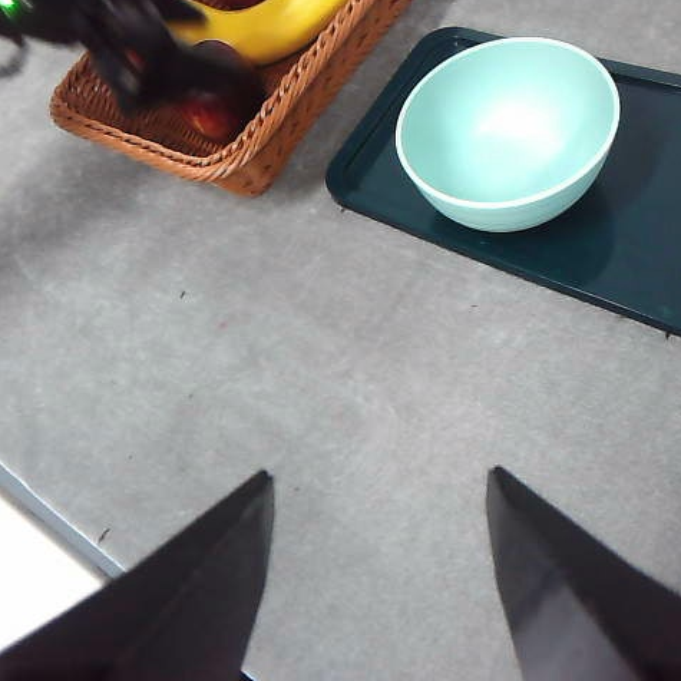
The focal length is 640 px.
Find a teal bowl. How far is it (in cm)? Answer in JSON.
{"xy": [506, 129], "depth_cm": 40.6}
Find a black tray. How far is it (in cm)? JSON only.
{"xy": [667, 243], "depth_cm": 35.8}
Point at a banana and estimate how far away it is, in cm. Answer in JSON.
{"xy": [281, 25], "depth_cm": 47.0}
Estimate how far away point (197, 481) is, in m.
0.373
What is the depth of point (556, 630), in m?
0.086
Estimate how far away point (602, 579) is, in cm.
8.1
